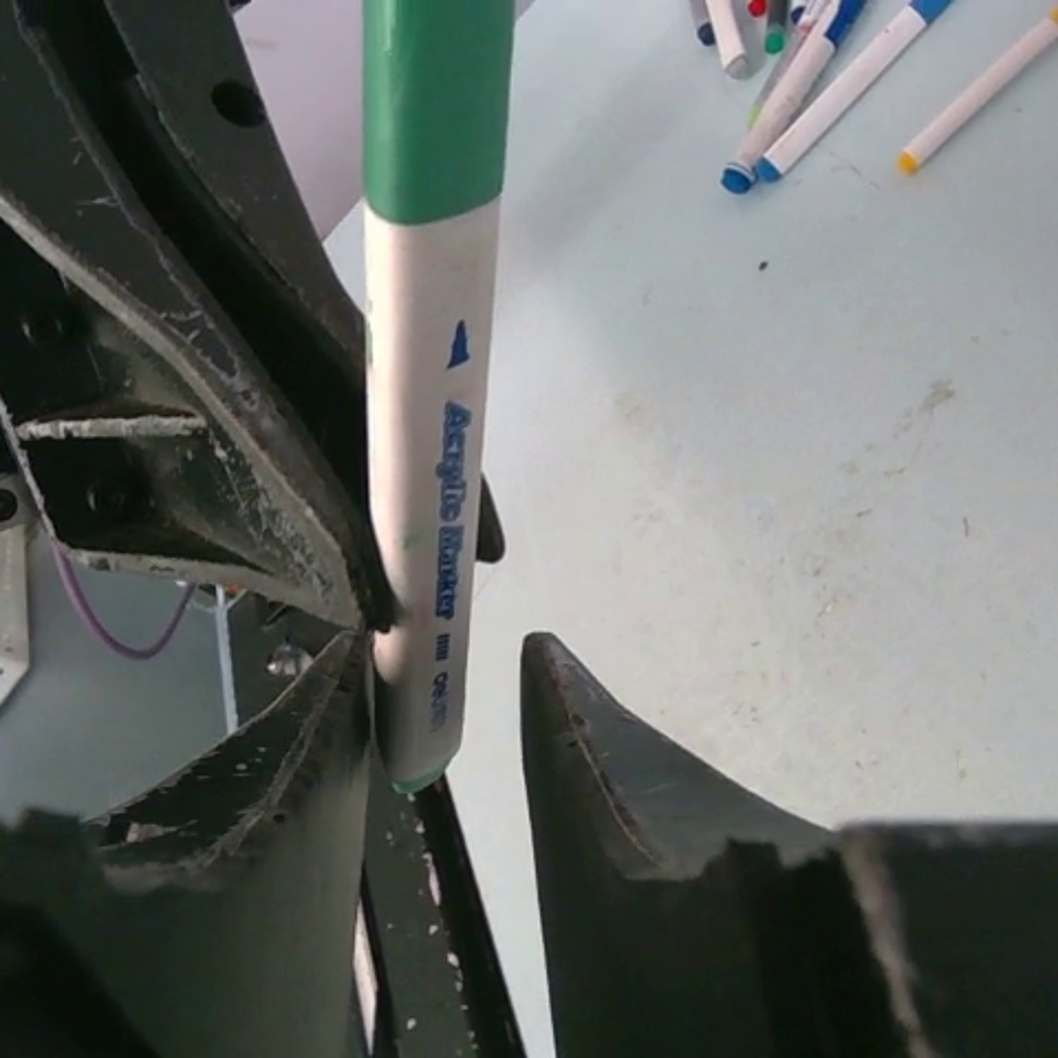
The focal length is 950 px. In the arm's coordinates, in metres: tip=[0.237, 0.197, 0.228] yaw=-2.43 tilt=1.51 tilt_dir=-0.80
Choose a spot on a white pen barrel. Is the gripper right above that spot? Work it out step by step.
White pen barrel: pixel (937, 133)
Where the gripper would land: (444, 644)
Offset right in the image: about 0.084 m
Offset up in the image: about 0.286 m
Image right, in the arm's axes = (cos(yaw), sin(yaw)) = (cos(-2.43), sin(-2.43)) = (-0.757, -0.653)
Image up, in the arm's axes = (-sin(yaw), cos(yaw)) = (0.653, -0.757)
Move = offset right * image right + offset up * image up = 0.084 * (-0.757, -0.653) + 0.286 * (0.653, -0.757) = (0.123, -0.271) m
Goal = tip + move = (0.237, 0.197) + (0.123, -0.271) = (0.360, -0.074) m
Distance to move = sqrt(0.123^2 + (-0.271)^2) = 0.298 m
Lined up (within 0.02 m)? 0.298 >= 0.02, so no
